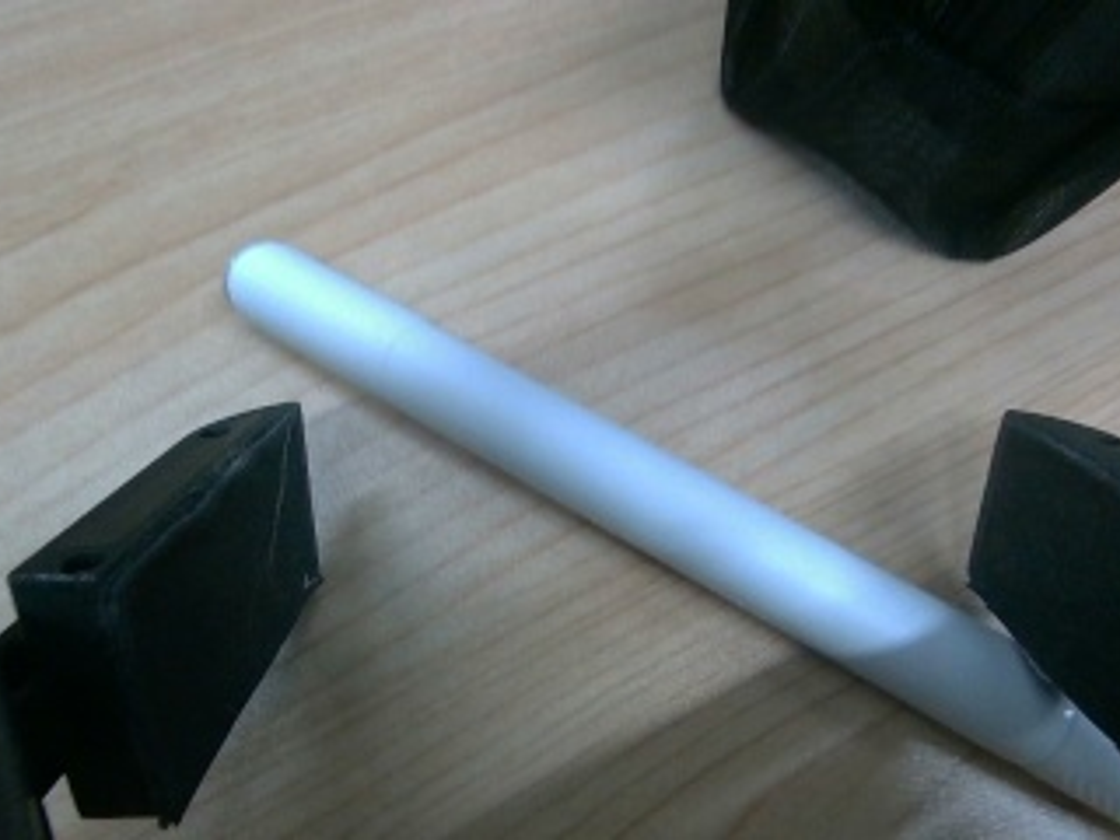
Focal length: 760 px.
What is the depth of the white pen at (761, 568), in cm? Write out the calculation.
Real size ≈ 1.3 cm
Edge pixels: (740, 608), (789, 519)
Apparent size = √((789 − 740)² + (608 − 519)²) = 102 px
Distance from the camera = focal length × real size ÷ apparent size = 760 × 1.3 ÷ 102 = 9.7 cm
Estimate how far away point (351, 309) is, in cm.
10.2
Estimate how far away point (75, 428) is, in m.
0.107
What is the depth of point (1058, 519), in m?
0.075
